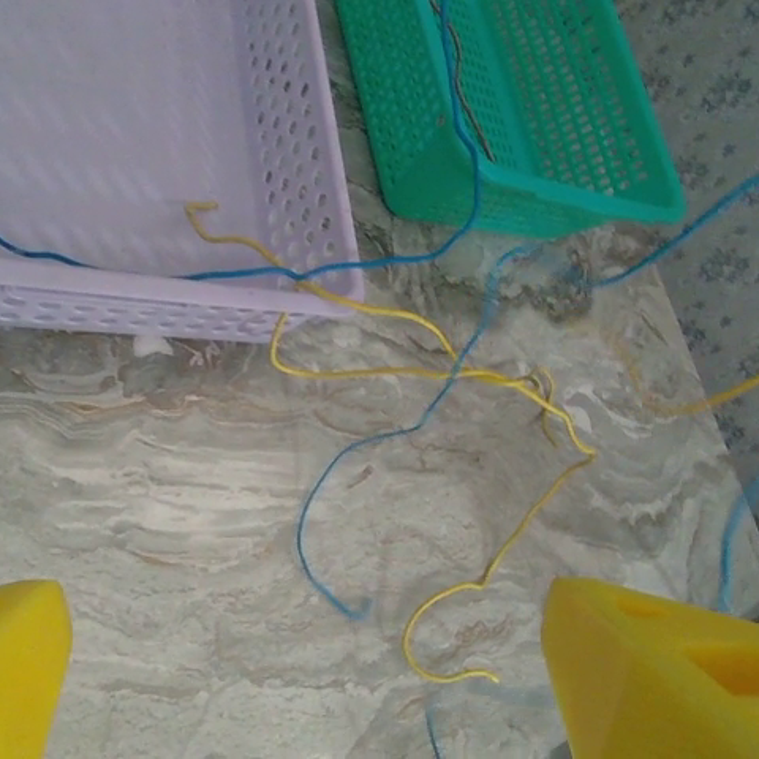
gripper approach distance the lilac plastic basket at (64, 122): 11.9 inches
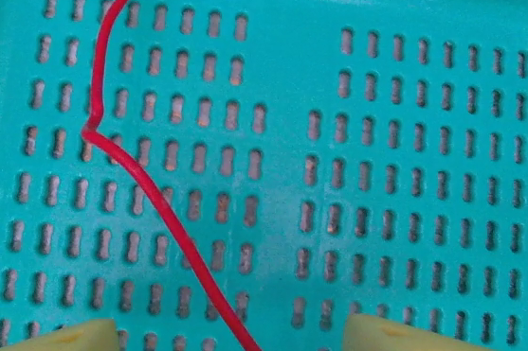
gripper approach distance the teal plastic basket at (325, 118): 2.0 inches
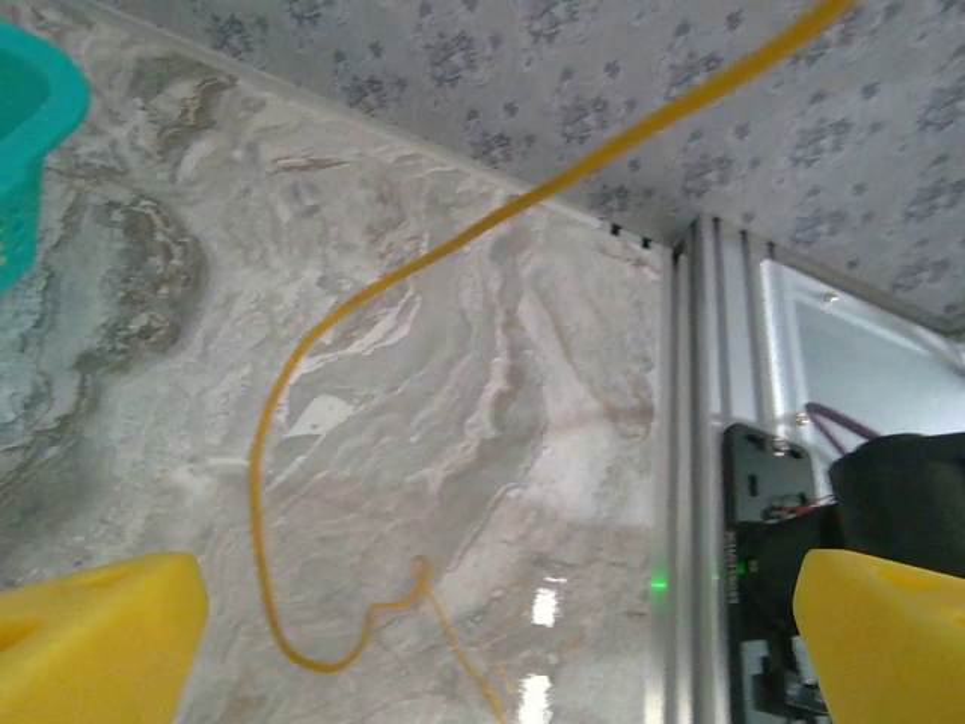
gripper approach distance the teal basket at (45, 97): 7.4 inches
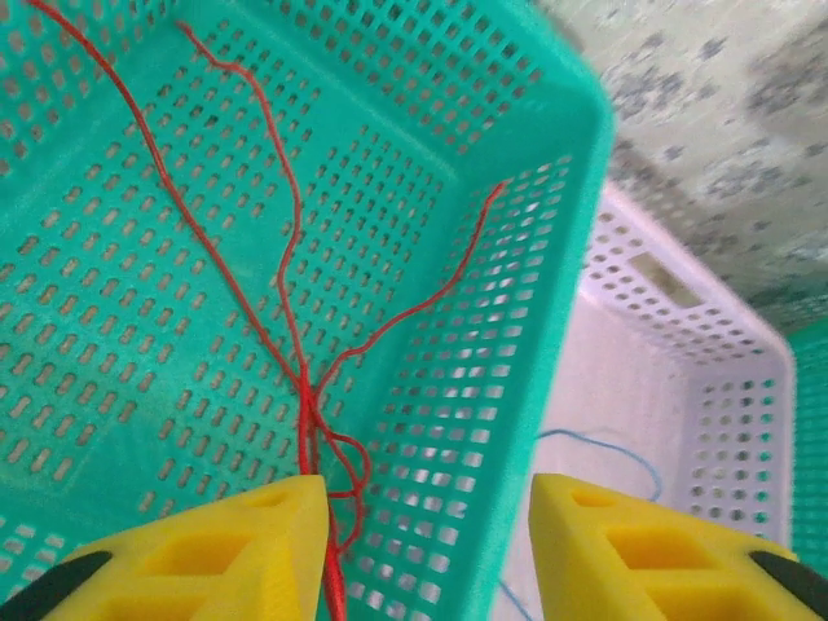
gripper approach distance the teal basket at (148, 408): 4.7 inches
